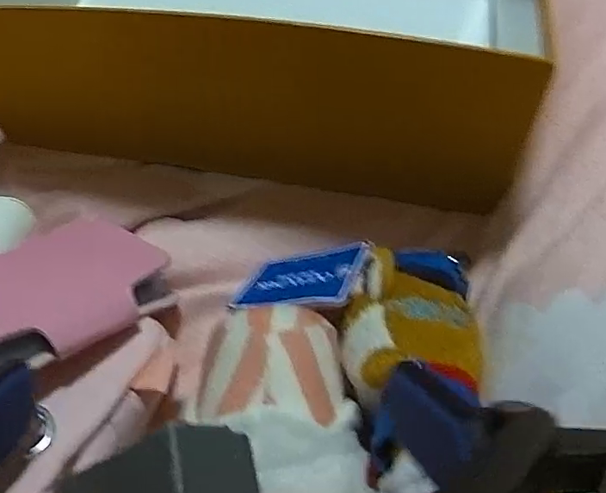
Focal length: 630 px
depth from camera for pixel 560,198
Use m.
0.273

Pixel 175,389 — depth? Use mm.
276

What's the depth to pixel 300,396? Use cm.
22.0

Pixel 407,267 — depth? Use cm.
26.0

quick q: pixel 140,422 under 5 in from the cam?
No

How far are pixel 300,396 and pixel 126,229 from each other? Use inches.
6.1

